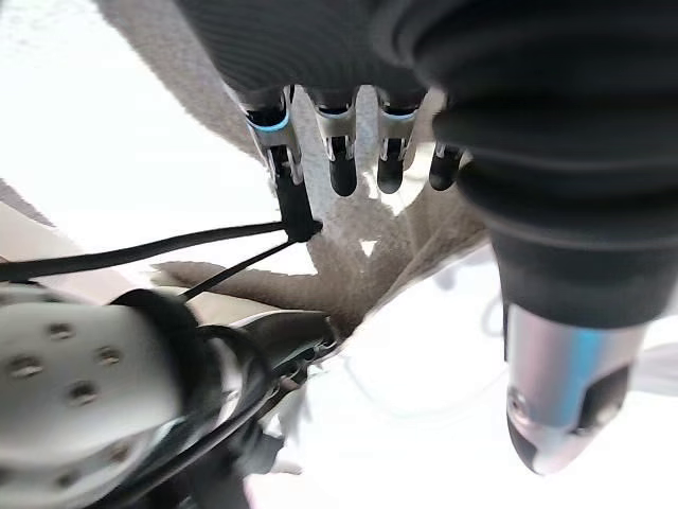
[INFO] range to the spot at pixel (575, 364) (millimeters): 68
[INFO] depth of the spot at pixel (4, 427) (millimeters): 81
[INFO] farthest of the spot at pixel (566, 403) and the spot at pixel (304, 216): spot at pixel (304, 216)
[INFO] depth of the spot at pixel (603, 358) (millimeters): 66
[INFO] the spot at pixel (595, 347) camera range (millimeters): 65
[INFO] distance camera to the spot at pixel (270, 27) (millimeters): 60
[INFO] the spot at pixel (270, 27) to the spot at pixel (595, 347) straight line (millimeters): 86
